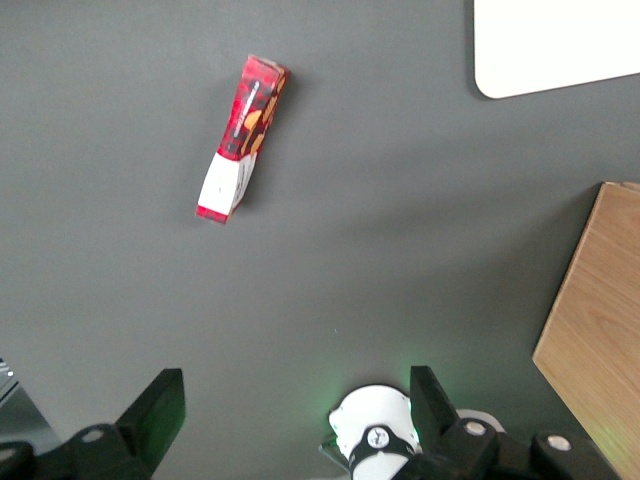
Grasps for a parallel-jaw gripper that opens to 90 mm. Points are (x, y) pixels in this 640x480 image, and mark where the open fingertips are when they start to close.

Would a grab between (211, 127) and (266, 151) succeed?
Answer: Yes

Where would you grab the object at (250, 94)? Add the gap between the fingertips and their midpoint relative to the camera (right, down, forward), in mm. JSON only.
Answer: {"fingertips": [[211, 141], [264, 144]], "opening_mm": 73, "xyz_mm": [-117, -142, 537]}

